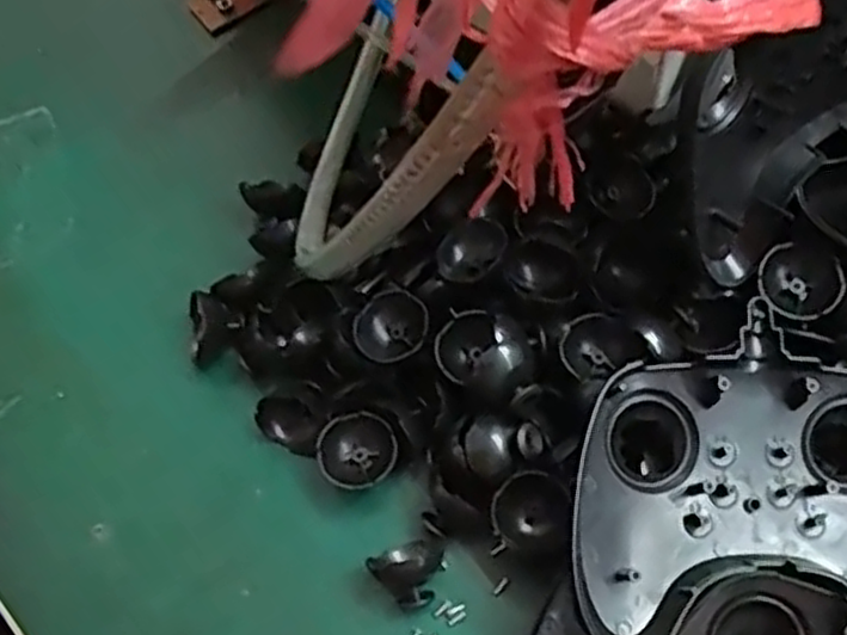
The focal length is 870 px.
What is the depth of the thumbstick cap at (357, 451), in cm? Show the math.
Edges: (315, 450), (399, 450)
Real span ≈ 2.9 cm
Span in the image = 399 - 315 = 84 px
Depth = focal length × real span / span in the image = 870 × 2.9 / 84 = 30.0 cm
